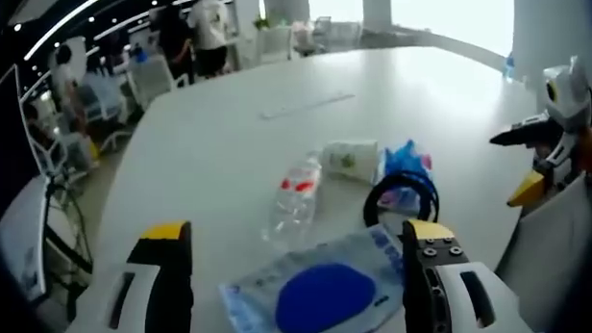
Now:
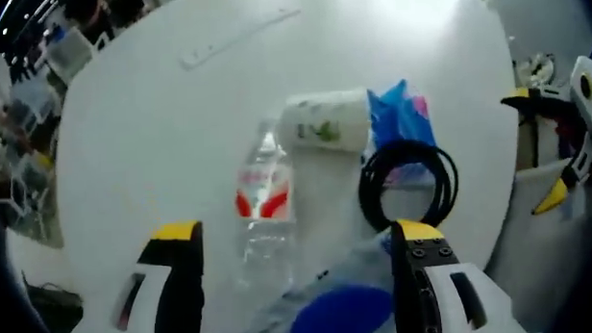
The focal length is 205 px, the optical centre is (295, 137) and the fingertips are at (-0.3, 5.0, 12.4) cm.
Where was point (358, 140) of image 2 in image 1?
[368, 170]
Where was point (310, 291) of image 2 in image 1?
[310, 256]
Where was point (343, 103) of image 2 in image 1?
[361, 144]
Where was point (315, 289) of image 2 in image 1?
[314, 256]
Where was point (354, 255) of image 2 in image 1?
[349, 238]
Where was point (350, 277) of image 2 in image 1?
[343, 256]
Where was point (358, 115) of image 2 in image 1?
[368, 151]
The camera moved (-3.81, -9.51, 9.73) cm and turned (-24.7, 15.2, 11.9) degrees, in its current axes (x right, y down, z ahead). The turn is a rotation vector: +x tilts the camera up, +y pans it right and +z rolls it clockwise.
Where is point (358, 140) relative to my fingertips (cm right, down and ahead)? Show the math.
In image 1: (368, 170)
Lens distortion: small
Corrected for the turn = (368, 170) rotated by (24.7, -15.2, -11.9) degrees = (308, 71)
Parallax in y = 71 − 140 = -69 px
Pixels from centre = 71 − 137 = -66 px
Depth = (focal length × move down − pixels from centre × move ahead) ÷ parallax = (205 × (-9.51) − (-66) × 9.73) ÷ (-69) = (-1949.55 − (-642.18)) ÷ (-69) = -1307.37 ÷ (-69) = 18.9 cm
Right of the camera ≈ 6.1 cm
Down from the camera ≈ 0.3 cm
From the fingertips = (right, down, depth) − fingertips = (6.1, 0.3, 18.9) − (-0.3, 5.0, 12.4) = (6.4, -4.7, 6.5) cm
Would closing now pinch that exact spot? no
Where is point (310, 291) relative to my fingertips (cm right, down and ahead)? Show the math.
In image 1: (310, 256)
Lens distortion: too large to triangulate
Depth by eye ≈ 13.9 cm
Right of the camera ≈ 1.3 cm
Down from the camera ≈ 13.3 cm
From the fingertips = (right, down, depth) − fingertips = (1.3, 13.3, 13.9) − (-0.3, 5.0, 12.4) = (1.6, 8.3, 1.5) cm
Would closing now pinch that exact spot? no
